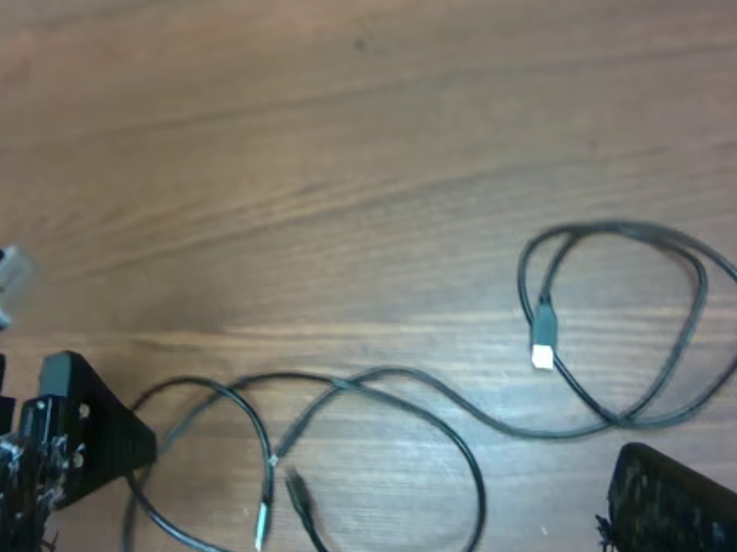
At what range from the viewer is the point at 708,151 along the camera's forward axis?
41.8 centimetres

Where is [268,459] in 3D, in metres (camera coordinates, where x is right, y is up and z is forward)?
(-0.071, -0.130, 0.399)

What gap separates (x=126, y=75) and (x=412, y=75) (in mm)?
298

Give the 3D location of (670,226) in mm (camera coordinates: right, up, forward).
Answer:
(211, 35, 405)

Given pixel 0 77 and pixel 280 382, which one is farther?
pixel 0 77

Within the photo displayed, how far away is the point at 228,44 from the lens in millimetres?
547

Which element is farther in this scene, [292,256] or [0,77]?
[0,77]

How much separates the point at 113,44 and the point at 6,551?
62.0cm

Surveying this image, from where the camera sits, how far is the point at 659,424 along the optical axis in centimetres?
36.2

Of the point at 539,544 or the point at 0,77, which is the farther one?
the point at 0,77

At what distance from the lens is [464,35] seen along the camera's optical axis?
1.626ft

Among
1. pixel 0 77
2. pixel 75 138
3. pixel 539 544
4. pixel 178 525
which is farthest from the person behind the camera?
pixel 0 77

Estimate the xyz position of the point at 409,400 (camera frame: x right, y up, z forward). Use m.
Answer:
(0.028, -0.086, 0.397)

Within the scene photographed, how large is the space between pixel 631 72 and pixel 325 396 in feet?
1.143

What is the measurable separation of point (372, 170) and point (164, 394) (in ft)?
0.800

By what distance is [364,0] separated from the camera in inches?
20.96

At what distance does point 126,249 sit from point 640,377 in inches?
16.33

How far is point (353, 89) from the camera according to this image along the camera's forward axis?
498mm

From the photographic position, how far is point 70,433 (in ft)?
0.769

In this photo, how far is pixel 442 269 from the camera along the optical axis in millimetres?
425

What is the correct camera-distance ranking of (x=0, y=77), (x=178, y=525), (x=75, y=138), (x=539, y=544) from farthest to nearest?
(x=0, y=77), (x=75, y=138), (x=178, y=525), (x=539, y=544)

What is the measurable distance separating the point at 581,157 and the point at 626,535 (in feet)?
1.266

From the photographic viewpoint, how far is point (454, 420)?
386mm
